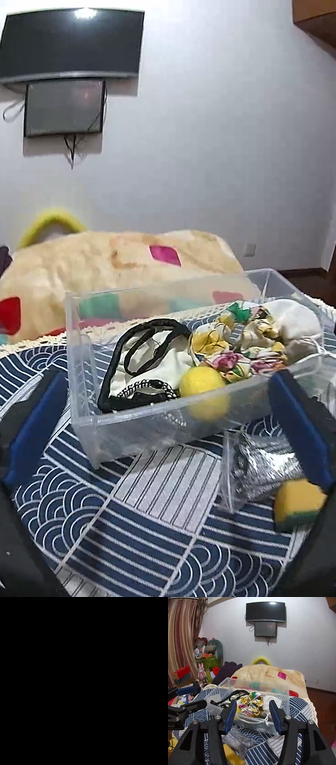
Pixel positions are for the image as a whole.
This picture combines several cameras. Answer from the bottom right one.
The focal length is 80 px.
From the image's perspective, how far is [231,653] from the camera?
164.9 centimetres

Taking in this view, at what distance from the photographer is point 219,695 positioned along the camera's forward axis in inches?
11.44

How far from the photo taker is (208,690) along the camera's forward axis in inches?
15.28

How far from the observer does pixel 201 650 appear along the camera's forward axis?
1.481 m

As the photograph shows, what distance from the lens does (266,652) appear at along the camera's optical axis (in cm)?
142.7

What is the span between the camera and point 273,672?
739 mm

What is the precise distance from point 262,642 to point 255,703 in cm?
140.2

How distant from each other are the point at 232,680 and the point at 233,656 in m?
1.474

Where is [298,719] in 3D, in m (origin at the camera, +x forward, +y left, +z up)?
(0.195, -0.144, -0.117)

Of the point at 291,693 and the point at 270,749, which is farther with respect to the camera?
the point at 291,693

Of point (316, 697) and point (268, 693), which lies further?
point (316, 697)

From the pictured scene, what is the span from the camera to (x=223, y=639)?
5.046 feet

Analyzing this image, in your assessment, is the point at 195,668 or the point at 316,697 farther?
the point at 195,668

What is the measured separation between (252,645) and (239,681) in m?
1.308

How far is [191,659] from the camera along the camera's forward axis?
133.2cm

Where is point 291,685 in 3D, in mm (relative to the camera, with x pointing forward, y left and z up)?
(618, -331, -34)

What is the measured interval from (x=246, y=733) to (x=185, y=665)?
6.174ft
